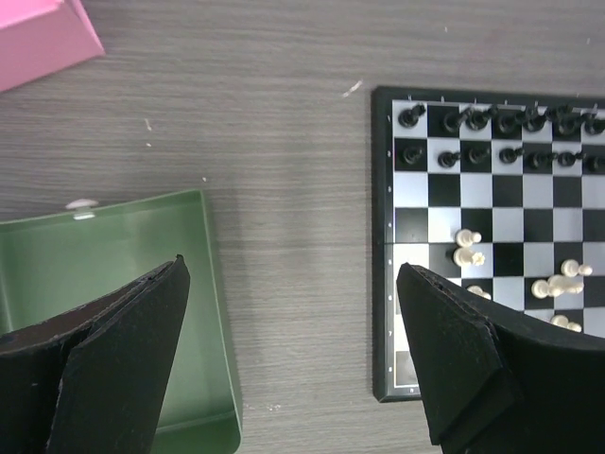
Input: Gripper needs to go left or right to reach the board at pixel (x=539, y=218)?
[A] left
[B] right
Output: [B]
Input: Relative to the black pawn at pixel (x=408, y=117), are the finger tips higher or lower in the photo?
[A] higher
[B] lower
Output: [B]
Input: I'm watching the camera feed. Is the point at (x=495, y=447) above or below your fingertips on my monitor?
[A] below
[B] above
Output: [A]
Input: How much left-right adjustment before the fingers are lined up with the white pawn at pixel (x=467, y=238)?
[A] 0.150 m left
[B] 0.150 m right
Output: [B]
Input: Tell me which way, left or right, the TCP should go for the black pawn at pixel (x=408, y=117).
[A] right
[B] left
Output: [A]
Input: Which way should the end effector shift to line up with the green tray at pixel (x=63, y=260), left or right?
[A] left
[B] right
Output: [A]
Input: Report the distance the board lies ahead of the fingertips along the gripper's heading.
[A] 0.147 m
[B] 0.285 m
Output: [A]
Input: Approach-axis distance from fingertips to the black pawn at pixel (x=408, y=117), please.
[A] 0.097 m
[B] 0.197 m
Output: [B]
